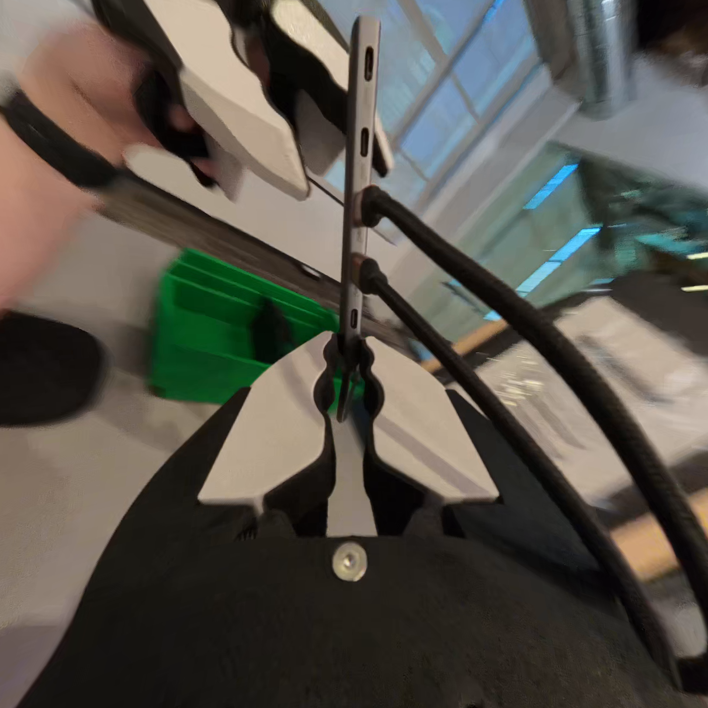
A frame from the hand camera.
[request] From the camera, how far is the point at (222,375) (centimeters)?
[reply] Somewhere near 34.9cm.
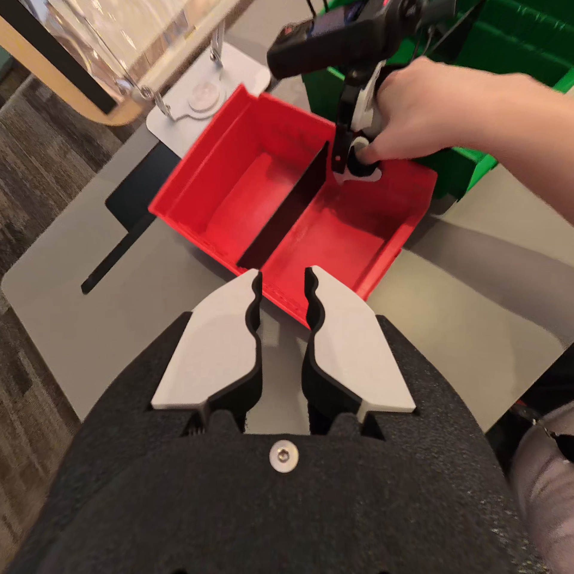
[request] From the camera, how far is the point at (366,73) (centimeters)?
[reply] Somewhere near 20.3cm.
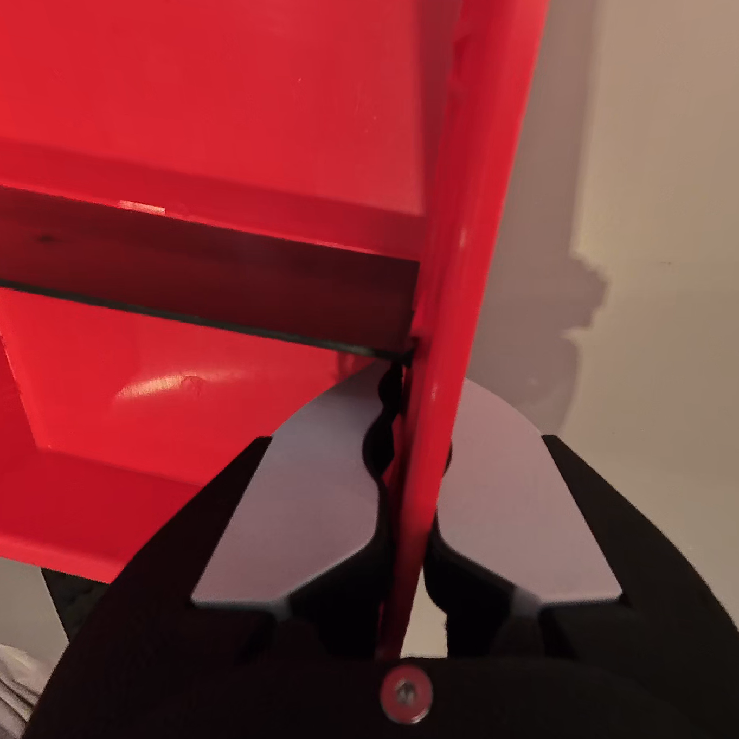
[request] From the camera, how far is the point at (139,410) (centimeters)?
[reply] Somewhere near 21.0cm.
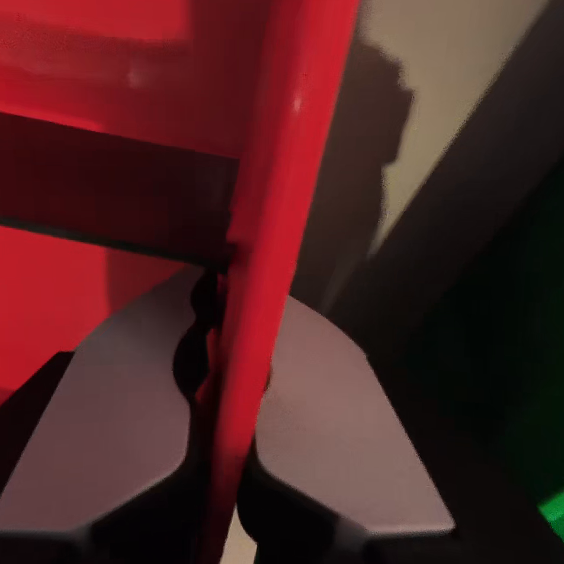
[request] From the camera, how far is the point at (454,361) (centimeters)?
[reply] Somewhere near 14.8cm.
